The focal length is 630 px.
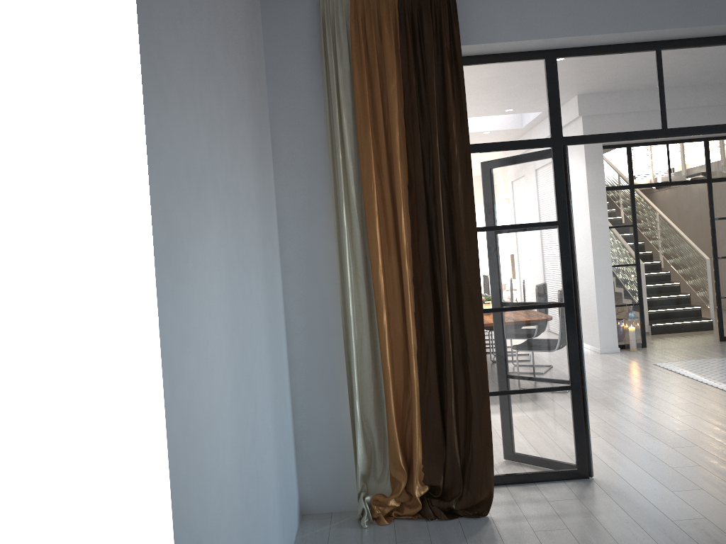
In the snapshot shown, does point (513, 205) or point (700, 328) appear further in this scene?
point (700, 328)

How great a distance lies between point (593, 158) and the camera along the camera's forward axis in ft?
26.6

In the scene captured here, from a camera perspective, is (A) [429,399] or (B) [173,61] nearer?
(B) [173,61]

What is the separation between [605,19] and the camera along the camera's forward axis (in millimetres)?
3725

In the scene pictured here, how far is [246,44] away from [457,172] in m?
1.34

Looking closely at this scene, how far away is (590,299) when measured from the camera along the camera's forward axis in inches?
328

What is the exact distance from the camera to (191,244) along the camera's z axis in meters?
1.84

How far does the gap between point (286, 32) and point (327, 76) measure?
0.36 metres

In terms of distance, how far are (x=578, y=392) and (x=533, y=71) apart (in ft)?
6.68

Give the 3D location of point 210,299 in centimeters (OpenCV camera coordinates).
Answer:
(-49, 14, 200)

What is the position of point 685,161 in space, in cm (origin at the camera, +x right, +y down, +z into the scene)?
(426, -124, 830)

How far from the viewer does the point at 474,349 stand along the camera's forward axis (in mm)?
3535

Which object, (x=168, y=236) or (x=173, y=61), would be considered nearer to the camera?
(x=168, y=236)

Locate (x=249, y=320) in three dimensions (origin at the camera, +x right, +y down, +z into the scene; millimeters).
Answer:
(-474, 273, 2635)

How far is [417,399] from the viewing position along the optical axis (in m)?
3.57

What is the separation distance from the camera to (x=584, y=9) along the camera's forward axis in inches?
147

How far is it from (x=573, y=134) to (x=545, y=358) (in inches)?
55.8

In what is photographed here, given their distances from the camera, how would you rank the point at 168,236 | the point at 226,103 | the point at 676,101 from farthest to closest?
the point at 676,101 > the point at 226,103 > the point at 168,236

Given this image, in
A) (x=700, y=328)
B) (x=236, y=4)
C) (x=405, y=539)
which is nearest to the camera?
(x=236, y=4)

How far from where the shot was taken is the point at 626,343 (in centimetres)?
821

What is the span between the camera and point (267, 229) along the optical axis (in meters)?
3.32

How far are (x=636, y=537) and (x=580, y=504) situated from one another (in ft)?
1.49

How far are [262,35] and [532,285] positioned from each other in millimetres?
2244
